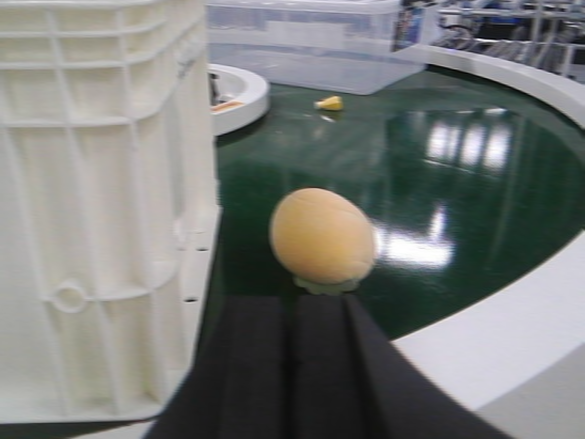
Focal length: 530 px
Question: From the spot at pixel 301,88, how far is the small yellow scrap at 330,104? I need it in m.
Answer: About 0.189 m.

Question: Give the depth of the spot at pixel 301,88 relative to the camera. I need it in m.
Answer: About 1.105 m.

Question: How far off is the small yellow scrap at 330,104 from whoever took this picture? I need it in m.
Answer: About 0.936 m.

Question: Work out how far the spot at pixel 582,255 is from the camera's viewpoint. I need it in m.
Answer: About 0.352 m.

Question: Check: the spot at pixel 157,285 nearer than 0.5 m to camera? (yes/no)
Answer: Yes.

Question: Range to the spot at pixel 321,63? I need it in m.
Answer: About 1.092 m.

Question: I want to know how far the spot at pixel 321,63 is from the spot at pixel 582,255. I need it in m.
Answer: About 0.829 m.

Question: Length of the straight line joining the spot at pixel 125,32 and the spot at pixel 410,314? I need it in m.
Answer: About 0.267 m.

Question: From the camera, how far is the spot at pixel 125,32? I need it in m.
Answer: About 0.230 m.

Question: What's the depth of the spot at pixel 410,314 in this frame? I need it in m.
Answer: About 0.384 m.

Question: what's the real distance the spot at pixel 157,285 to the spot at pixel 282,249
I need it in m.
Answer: About 0.137 m.

